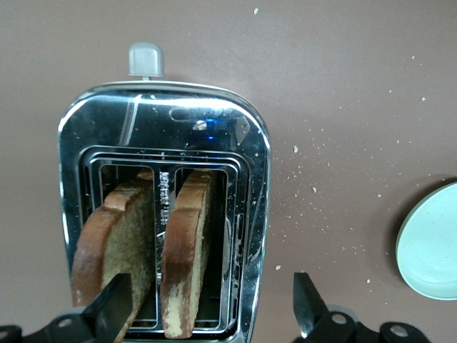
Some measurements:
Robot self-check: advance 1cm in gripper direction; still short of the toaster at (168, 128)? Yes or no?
Yes

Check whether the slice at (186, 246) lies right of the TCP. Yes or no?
No

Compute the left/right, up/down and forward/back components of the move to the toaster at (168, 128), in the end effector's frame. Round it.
3cm left, 9cm up, 3cm forward

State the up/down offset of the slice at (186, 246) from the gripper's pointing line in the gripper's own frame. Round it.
2cm up

